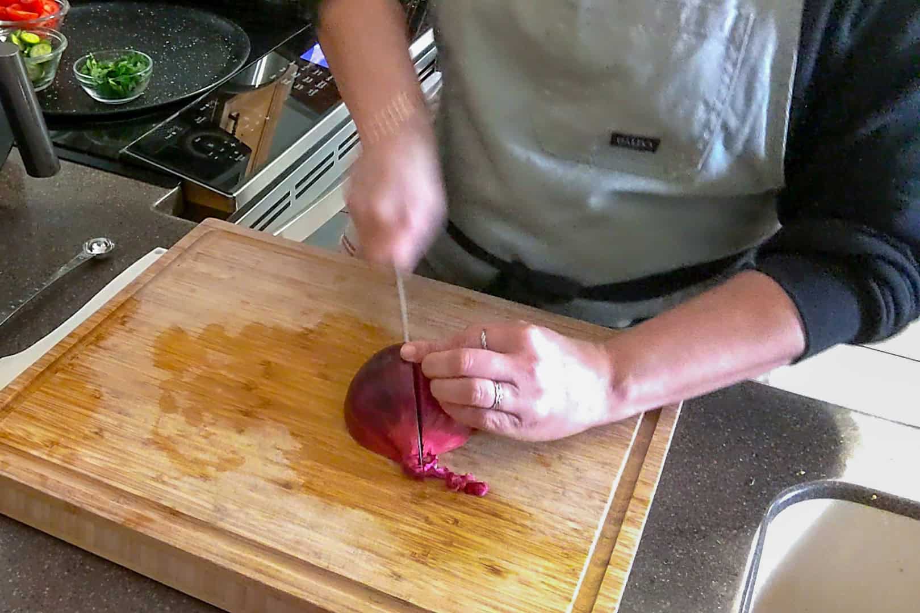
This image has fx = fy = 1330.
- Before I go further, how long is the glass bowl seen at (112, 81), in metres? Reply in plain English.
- The real-world length of the glass bowl seen at (112, 81) comes to approximately 0.09 m.
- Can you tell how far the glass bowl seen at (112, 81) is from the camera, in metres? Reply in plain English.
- The glass bowl seen at (112, 81) appears at a camera distance of 1.50 m.
